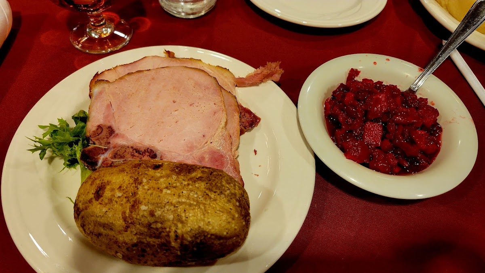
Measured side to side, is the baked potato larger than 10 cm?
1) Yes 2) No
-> 2
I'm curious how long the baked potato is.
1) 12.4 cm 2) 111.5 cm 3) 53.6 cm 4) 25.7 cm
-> 1
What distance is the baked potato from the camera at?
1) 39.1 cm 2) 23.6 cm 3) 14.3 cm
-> 2
